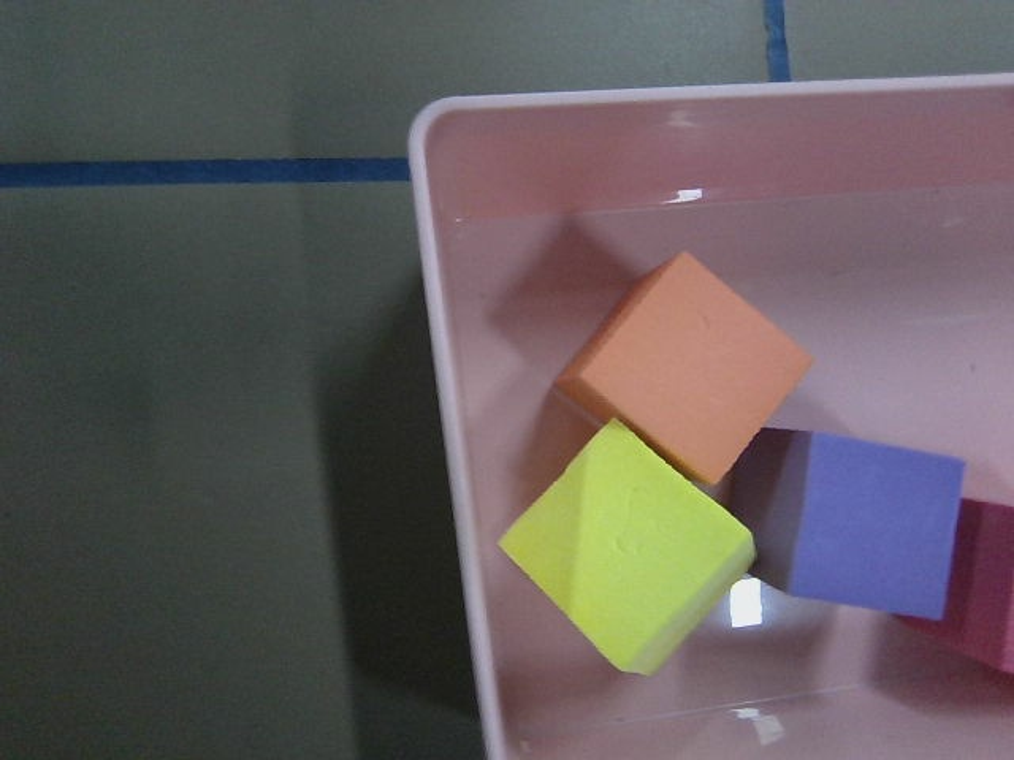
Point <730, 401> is 2.4 inches above the table.
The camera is 13.0 inches above the table.
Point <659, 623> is 2.6 inches above the table.
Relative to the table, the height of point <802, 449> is 1.9 inches.
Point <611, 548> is 2.5 inches above the table.
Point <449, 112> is 4.8 inches above the table.
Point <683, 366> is 2.3 inches above the table.
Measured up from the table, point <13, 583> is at 0.0 inches.
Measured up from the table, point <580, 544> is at 2.4 inches.
